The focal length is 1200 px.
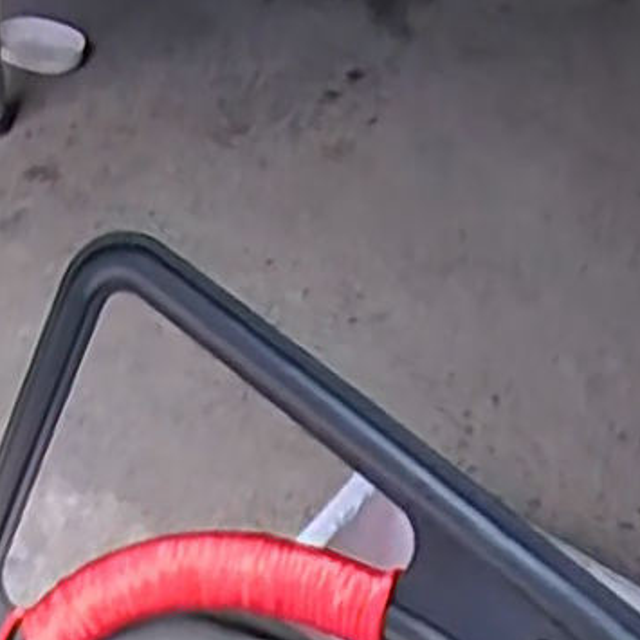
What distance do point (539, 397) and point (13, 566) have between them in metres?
0.49

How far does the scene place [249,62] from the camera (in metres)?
1.52

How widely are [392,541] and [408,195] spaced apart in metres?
0.61

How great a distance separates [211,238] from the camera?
1.21m

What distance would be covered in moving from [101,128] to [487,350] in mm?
560

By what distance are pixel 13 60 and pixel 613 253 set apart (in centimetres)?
77.1

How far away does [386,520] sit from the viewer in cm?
80.9

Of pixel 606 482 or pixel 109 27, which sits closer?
pixel 606 482

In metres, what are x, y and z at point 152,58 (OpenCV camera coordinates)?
(-0.226, -0.354, 1.590)

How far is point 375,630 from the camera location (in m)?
0.28

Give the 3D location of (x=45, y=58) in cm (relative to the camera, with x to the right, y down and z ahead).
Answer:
(-34.7, -33.1, 147.9)

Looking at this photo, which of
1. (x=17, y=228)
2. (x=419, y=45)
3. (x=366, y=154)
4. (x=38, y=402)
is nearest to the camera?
(x=38, y=402)

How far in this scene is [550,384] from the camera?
44.22 inches

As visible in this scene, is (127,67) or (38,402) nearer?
(38,402)

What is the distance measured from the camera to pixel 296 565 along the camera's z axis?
0.29 meters

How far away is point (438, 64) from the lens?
5.161 feet

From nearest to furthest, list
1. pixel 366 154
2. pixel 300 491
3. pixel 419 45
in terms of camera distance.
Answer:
pixel 300 491 → pixel 366 154 → pixel 419 45

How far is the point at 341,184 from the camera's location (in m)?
1.34

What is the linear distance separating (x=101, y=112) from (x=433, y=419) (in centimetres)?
61.5

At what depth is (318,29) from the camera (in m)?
1.63

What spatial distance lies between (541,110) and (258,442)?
0.66 m

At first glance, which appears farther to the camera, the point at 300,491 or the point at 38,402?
the point at 300,491

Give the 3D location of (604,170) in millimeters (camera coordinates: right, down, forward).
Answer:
(324, -172, 1390)
